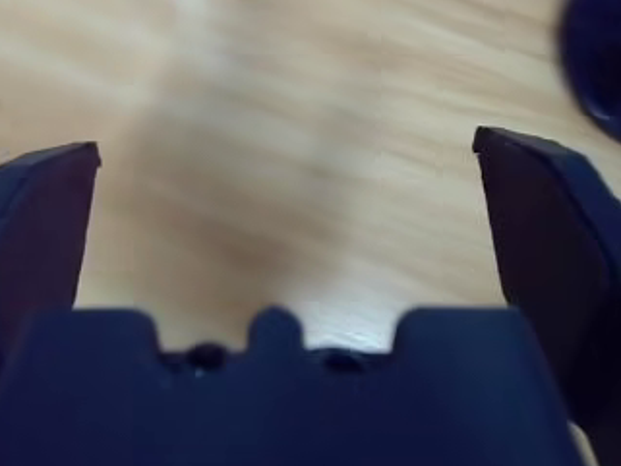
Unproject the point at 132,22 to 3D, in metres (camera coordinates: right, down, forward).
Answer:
(-0.083, -0.099, 0.257)

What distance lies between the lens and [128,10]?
0.843 feet

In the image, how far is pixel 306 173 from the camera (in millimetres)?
258

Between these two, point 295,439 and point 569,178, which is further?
point 569,178

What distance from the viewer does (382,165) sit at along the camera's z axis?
26.1 centimetres

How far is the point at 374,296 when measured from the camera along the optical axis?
25.7cm

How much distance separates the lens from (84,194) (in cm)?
11.1

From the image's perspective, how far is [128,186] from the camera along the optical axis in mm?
253

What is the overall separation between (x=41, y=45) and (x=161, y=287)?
12.6 centimetres

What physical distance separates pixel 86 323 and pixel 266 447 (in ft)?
0.074

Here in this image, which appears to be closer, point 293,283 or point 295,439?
point 295,439

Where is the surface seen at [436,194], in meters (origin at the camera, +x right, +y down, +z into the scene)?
(0.056, -0.018, 0.261)

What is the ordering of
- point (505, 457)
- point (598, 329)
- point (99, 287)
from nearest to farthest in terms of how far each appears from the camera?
point (505, 457), point (598, 329), point (99, 287)

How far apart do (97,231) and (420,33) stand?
0.570 ft

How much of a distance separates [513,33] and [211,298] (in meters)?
0.185

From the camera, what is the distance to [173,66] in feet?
0.843

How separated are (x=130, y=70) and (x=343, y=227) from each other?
0.122 metres

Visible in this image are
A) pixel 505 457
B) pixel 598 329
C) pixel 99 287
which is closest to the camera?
pixel 505 457

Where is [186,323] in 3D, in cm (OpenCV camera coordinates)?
(-5.4, 3.9, 25.1)

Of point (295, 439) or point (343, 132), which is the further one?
point (343, 132)

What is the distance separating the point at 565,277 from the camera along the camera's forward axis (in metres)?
0.089

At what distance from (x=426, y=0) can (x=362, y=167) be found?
0.283 feet

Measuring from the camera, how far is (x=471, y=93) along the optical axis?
0.870 ft
